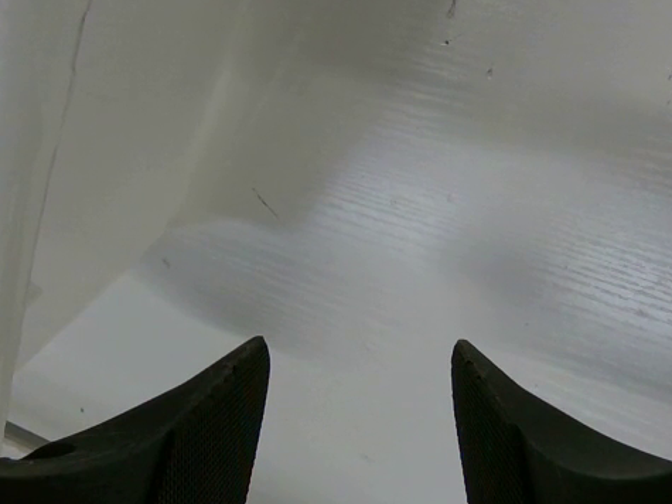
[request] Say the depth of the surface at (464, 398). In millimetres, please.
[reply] 118 millimetres
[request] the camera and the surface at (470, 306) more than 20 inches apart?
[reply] nope
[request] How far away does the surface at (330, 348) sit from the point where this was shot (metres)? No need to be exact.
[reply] 0.26 metres
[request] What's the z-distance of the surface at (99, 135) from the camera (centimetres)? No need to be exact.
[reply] 26 centimetres
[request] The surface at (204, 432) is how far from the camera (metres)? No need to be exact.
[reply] 0.10 metres
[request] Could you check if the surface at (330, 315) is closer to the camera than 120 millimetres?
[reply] nope
